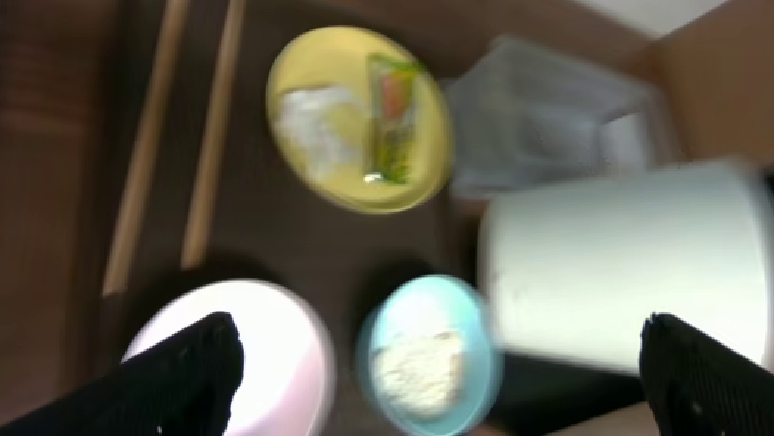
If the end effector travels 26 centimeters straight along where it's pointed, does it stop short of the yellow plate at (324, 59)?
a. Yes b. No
a. Yes
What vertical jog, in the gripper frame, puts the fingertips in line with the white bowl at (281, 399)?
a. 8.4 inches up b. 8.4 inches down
b. 8.4 inches down
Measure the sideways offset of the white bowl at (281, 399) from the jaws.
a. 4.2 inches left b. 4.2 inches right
a. 4.2 inches left
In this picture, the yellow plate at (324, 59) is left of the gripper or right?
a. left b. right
a. left
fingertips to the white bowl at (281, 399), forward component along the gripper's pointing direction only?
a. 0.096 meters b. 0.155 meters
b. 0.155 meters
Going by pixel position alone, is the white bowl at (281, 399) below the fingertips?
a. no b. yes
b. yes
